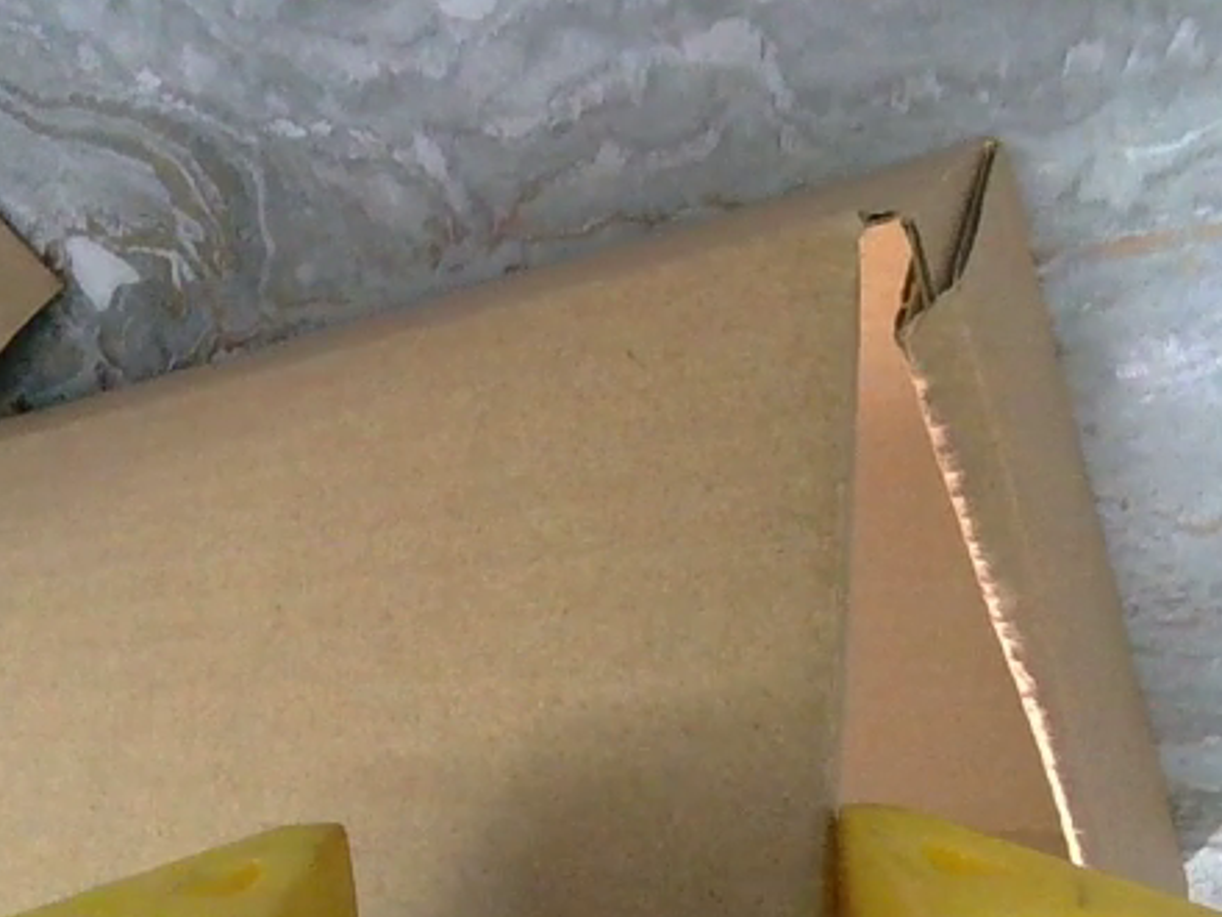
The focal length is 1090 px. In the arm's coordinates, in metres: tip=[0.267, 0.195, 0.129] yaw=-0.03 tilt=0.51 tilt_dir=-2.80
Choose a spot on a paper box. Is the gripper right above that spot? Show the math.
Paper box: at (501, 576)
Where the gripper would land: (645, 768)
Error right in the picture ≈ -0.028 m
Error up in the picture ≈ -0.002 m
Picture right, in the arm's axes = (cos(yaw), sin(yaw)) = (cos(-0.03), sin(-0.03)) = (1.000, -0.030)
Picture up, in the arm's axes = (-sin(yaw), cos(yaw)) = (0.030, 1.000)
Move = error right * picture right + error up * picture up = -0.028 * (1.000, -0.030) + (-0.002) * (0.030, 1.000) = (-0.028, -0.001) m
Target = tip + move = (0.267, 0.195) + (-0.028, -0.001) = (0.239, 0.194) m
Length of the move = sqrt((-0.028)^2 + (-0.001)^2) = 0.028 m
Lined up (within 0.02 m)? 0.028 >= 0.02, so no
